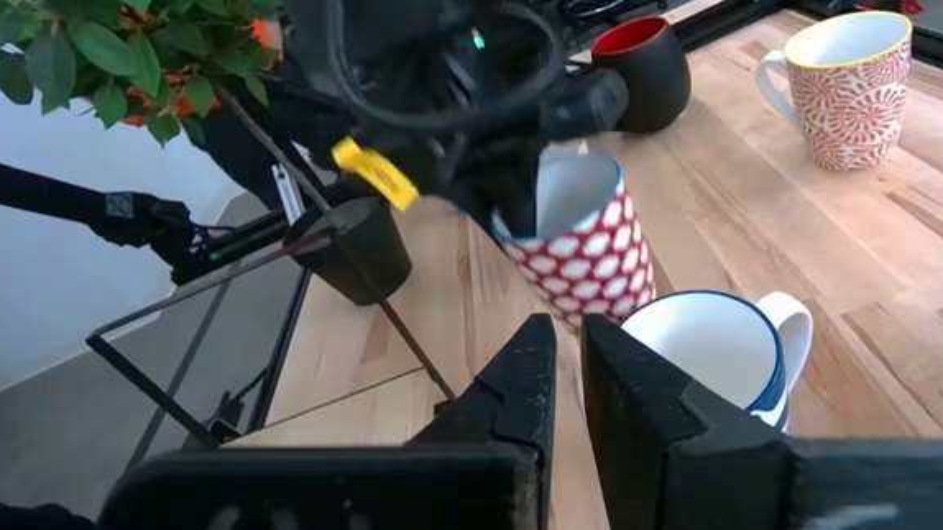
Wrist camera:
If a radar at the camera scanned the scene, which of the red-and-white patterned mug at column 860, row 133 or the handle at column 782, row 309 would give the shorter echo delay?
the handle
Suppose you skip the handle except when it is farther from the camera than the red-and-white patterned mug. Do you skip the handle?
yes
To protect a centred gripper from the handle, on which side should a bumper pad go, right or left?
right
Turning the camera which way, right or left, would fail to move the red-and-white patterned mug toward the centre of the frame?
left
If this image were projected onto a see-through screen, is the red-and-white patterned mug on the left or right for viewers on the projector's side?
right
